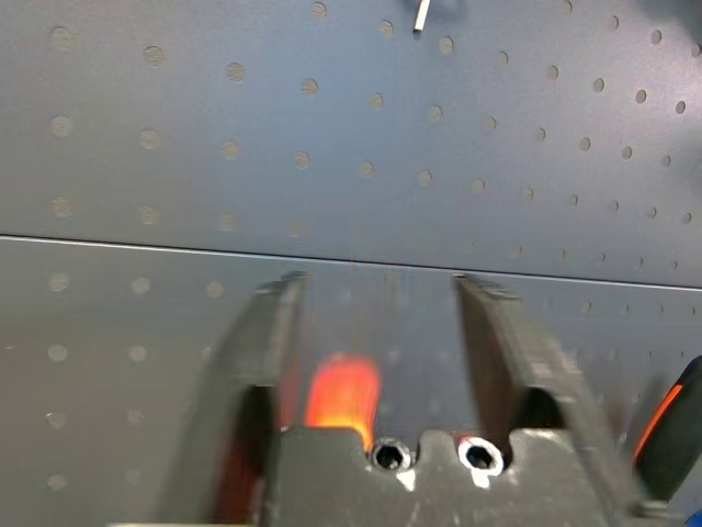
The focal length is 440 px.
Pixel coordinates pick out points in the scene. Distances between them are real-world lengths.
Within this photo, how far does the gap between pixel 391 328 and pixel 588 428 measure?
0.11 meters

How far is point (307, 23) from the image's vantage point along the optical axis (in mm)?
148

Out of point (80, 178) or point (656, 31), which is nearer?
point (80, 178)

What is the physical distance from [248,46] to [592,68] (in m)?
0.14

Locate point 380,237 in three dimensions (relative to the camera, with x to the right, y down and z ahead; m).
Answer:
(0.011, -0.011, 0.172)

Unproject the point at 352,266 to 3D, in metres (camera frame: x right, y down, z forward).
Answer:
(0.001, 0.001, 0.170)

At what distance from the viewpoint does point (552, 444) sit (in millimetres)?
68

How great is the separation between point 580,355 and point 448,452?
0.18 meters

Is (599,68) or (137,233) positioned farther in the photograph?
(599,68)

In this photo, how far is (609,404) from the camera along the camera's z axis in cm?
22.9

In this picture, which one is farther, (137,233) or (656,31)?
(656,31)

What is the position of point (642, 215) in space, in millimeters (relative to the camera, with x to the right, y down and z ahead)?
(142, -24, 210)

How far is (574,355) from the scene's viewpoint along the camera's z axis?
0.707ft

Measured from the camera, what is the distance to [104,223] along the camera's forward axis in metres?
0.14

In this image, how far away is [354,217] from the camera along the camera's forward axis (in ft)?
0.55

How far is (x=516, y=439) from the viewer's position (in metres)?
0.07

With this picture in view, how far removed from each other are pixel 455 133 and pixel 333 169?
0.171ft

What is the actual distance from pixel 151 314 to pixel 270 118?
80 mm

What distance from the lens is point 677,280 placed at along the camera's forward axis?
22.7cm

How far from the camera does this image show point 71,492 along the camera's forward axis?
0.15 m

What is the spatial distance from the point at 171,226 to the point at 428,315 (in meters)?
0.11
